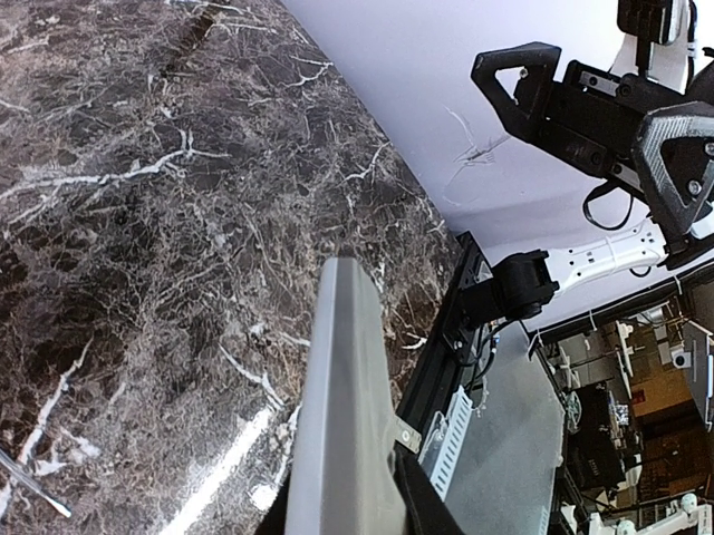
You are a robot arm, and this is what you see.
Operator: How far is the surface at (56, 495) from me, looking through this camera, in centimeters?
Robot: Around 14.7 centimeters.
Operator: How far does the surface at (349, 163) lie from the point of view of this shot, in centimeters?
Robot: Around 51.0 centimeters.
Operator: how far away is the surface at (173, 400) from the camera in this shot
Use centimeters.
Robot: Around 23.0 centimeters.
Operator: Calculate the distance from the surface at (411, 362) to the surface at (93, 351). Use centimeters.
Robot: Around 33.7 centimeters.
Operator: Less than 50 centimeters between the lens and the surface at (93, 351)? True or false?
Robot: True.
